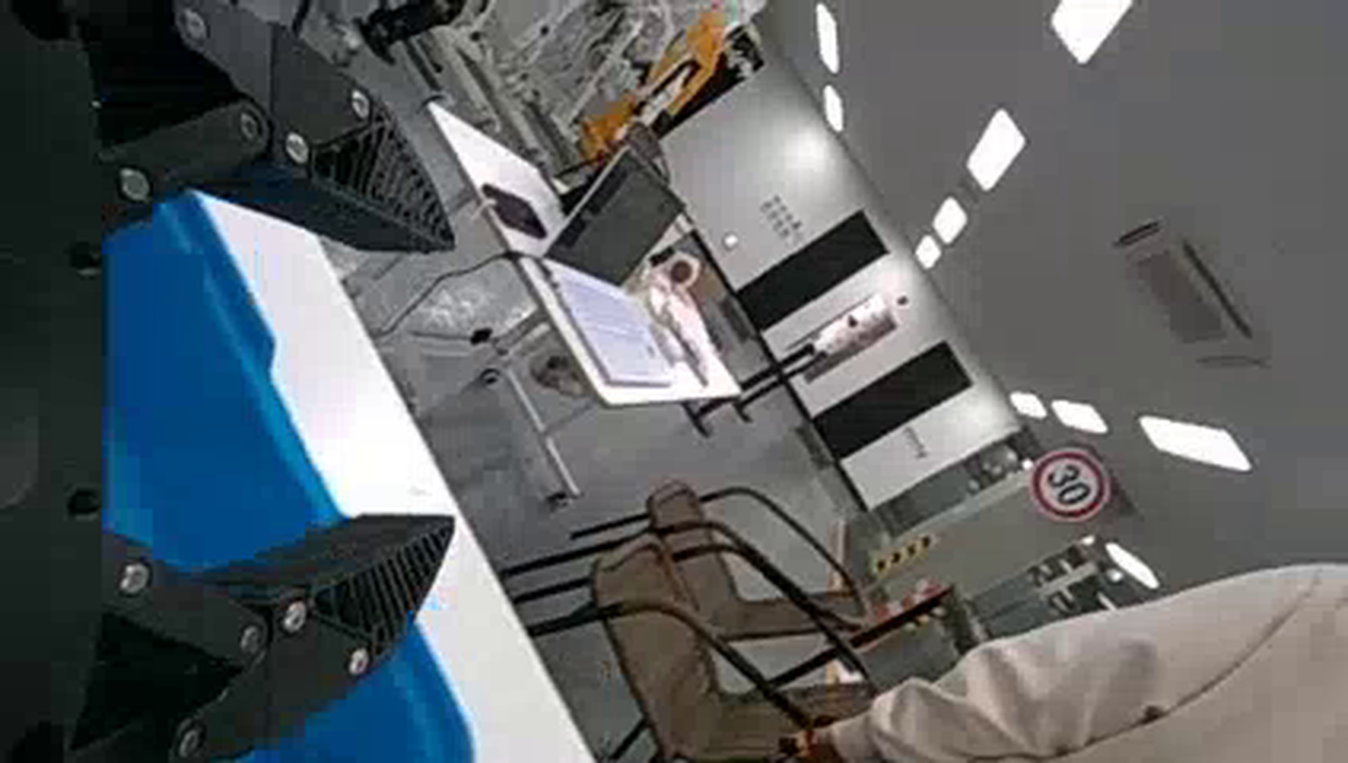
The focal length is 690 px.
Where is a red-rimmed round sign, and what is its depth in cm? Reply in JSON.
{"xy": [1069, 478], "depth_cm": 432.0}
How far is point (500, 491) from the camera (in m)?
2.03
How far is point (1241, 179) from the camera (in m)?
2.79
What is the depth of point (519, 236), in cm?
112.5
